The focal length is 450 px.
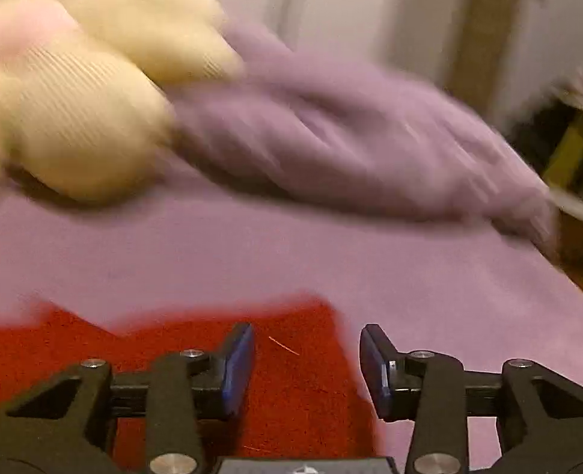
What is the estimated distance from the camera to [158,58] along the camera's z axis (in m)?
0.414

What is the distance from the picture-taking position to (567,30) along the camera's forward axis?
179.8 cm

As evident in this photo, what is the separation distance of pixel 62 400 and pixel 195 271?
23.5cm

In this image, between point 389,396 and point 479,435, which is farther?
point 479,435

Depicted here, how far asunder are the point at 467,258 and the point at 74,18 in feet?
1.763

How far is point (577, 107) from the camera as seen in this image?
4.536 ft

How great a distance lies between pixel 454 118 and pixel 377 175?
0.429 ft

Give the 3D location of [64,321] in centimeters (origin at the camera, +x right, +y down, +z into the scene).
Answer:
(-10.8, 4.0, 19.0)

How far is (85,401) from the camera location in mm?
72

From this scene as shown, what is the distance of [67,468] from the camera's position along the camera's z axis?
0.052m

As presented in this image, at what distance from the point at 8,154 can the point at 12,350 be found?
0.945ft

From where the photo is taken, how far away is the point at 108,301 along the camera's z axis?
0.864 ft

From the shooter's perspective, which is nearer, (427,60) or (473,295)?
(473,295)

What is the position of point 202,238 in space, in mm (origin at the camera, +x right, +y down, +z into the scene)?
(-71, 1, 355)

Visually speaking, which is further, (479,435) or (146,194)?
(146,194)

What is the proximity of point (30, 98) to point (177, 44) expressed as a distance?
161 millimetres

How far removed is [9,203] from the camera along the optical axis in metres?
0.342

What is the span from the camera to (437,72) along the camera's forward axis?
9.419 feet

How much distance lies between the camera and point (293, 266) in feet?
1.107

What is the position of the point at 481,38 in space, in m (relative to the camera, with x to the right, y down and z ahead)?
(1.235, -1.303, 2.531)

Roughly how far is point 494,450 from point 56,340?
0.726 feet

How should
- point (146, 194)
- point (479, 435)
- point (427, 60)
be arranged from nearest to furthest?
1. point (479, 435)
2. point (146, 194)
3. point (427, 60)

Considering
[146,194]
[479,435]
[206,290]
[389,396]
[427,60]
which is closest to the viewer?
[389,396]
